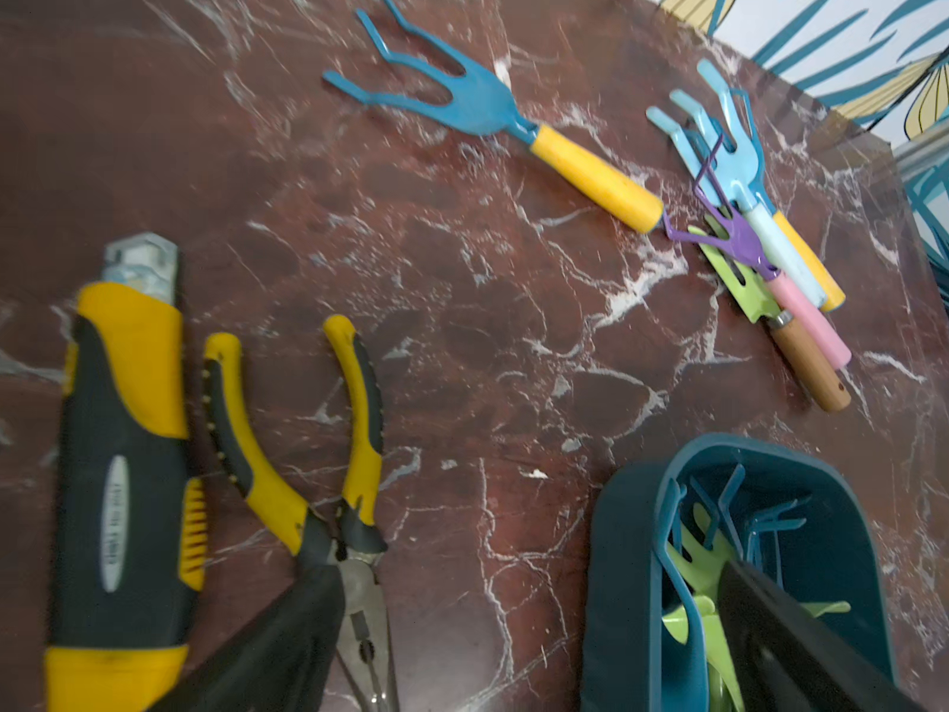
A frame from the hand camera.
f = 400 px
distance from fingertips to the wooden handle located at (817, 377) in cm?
33.3
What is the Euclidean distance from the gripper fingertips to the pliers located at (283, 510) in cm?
10.8
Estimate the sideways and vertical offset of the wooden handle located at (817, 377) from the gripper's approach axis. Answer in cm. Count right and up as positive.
[23.6, -7.5]
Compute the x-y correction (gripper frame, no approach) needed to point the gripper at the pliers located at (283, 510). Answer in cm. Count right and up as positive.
[-9.3, -2.9]
